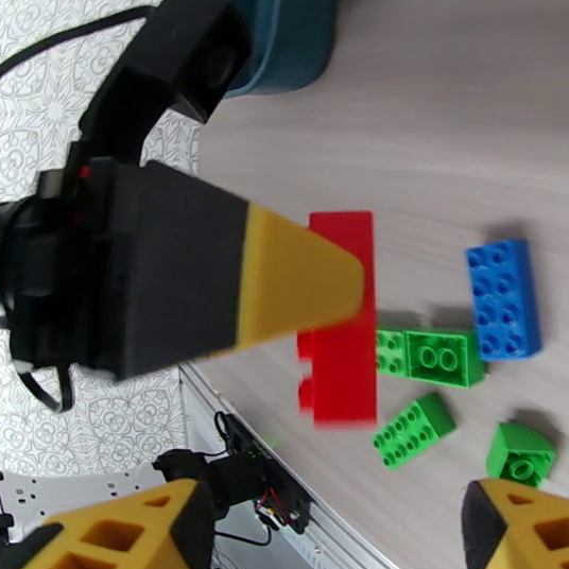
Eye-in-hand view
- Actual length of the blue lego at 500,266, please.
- Best guess, 6.2 cm.
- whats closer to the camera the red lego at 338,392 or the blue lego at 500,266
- Going with the red lego.
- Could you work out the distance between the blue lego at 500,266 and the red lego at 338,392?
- Estimated: 13.7 cm.
